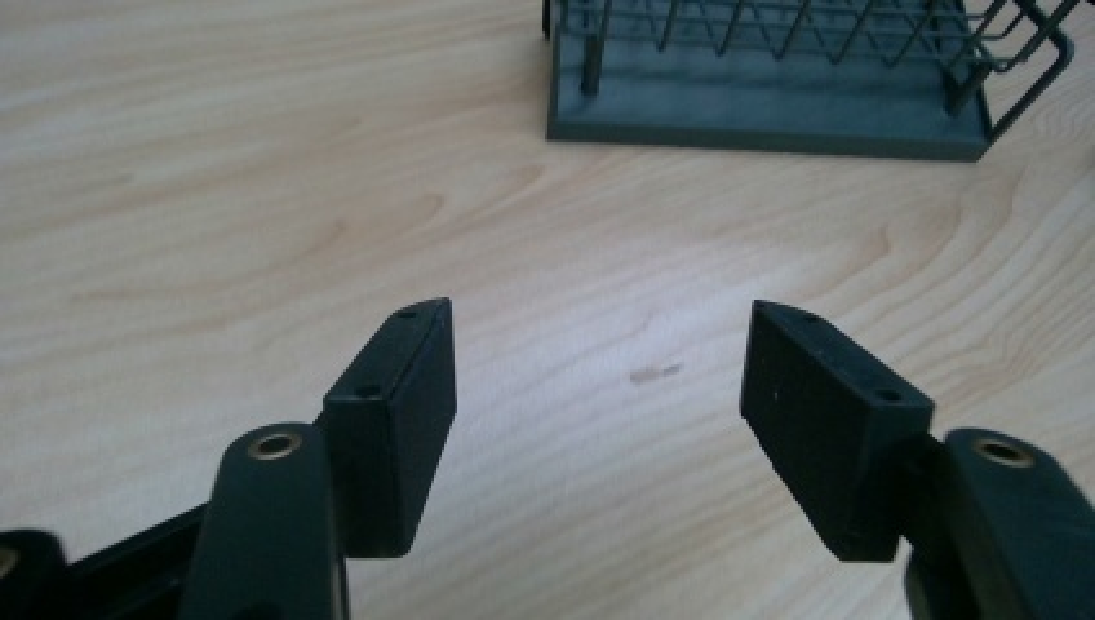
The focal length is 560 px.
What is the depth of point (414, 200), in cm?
24.6
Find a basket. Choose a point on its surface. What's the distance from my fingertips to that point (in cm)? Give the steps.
Where the fingertips would meet: pixel (595, 347), depth: about 11.4 cm
Basket: pixel (778, 117), depth: about 27.4 cm
Forward = object depth - fingertip depth = 27.4 - 11.4 = 16.0 cm
Right of the fingertips: about 10.4 cm
Down from the fingertips: about -10.2 cm
Distance = sqrt(forward^2 + right^2 + down^2) = sqrt(16.0^2 + 10.4^2 + (-10.2)^2) = 21.6 cm
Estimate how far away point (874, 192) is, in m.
0.275
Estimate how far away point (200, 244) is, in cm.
22.3
